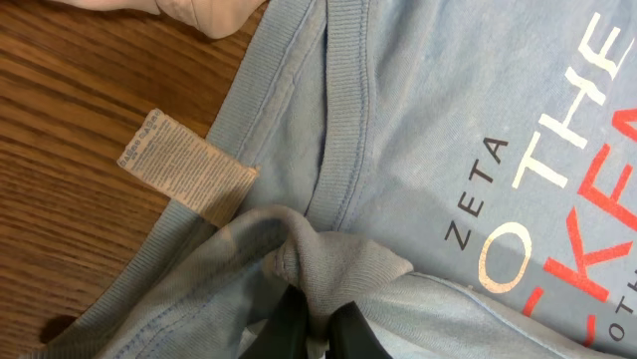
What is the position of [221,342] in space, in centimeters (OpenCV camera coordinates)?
(-4.3, 7.1, 14.1)

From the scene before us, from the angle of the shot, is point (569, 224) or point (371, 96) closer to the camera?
point (371, 96)

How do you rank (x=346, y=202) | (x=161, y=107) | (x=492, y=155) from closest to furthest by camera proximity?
(x=161, y=107) < (x=346, y=202) < (x=492, y=155)

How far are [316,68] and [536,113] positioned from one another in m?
0.124

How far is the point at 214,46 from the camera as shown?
0.128 metres

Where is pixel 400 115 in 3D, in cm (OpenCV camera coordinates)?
(3.8, -3.1, 15.4)

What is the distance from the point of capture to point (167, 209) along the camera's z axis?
0.131 meters

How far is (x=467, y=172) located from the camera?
0.554 feet

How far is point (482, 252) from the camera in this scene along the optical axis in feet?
0.583

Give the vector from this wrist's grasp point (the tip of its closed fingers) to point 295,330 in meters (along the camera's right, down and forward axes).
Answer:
(-0.004, -0.004, -0.031)

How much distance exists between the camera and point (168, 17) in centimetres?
12.2

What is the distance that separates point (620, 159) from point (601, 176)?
15 mm

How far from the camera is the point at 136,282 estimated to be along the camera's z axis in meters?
0.132

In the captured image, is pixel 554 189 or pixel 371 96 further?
pixel 554 189

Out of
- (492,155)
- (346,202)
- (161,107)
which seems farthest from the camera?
(492,155)

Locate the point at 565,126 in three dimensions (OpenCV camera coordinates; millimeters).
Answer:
(137, -30, 179)

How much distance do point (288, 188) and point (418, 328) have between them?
3.77 inches

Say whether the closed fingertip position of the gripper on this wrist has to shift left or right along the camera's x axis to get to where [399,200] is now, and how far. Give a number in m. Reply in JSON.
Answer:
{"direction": "right", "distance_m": 0.040}

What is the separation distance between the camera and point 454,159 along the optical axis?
0.166 m

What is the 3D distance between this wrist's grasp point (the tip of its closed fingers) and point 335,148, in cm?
7.0

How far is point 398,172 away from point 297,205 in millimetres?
53

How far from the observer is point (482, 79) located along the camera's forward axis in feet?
0.530

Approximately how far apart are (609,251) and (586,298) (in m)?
0.032

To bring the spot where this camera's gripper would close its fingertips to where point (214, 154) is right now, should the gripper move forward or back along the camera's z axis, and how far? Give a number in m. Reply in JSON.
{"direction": "forward", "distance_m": 0.038}

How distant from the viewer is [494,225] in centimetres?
17.8
